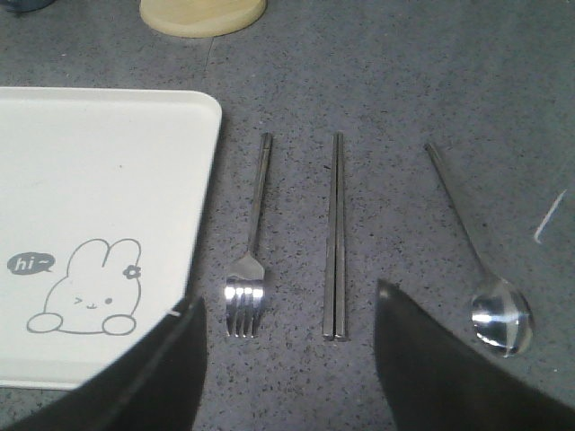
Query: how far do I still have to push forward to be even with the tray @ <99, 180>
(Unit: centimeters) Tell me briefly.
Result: 24.2 cm.
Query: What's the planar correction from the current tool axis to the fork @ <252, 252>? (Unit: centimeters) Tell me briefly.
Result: The gripper should go 2.6 cm left and 6.6 cm down.
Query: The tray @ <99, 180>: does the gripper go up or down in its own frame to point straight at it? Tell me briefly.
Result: It's down in the gripper's frame.
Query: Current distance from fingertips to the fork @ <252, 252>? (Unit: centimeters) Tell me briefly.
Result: Approximately 18.7 cm.
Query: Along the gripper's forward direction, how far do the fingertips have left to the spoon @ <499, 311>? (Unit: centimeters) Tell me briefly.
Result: Around 13.9 cm forward.
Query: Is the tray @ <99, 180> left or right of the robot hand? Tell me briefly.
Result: Pretty sure it's left.
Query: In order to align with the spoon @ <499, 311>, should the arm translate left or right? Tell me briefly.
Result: The spoon @ <499, 311>? right.
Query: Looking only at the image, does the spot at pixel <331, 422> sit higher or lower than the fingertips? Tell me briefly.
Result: The spot at pixel <331, 422> is lower in the image.
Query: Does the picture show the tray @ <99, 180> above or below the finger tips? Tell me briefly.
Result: The tray @ <99, 180> appears above the finger tips in the picture.
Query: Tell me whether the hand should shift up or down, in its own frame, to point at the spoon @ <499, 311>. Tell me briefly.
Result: It's down.
